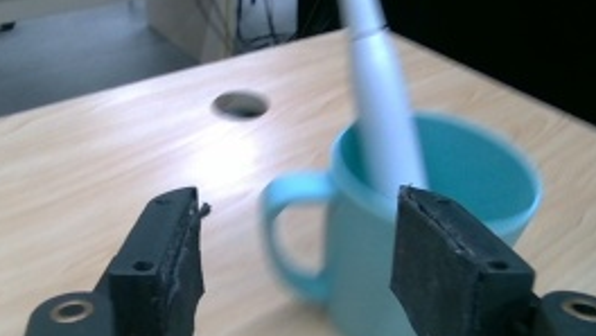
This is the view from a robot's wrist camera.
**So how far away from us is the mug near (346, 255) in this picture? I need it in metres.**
0.229

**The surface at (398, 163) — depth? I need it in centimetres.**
22.1

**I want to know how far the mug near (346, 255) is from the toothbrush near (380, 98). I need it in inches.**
2.9

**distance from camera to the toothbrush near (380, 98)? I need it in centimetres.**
22.0

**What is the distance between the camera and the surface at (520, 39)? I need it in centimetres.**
126.5

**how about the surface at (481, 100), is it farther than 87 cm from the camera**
No.

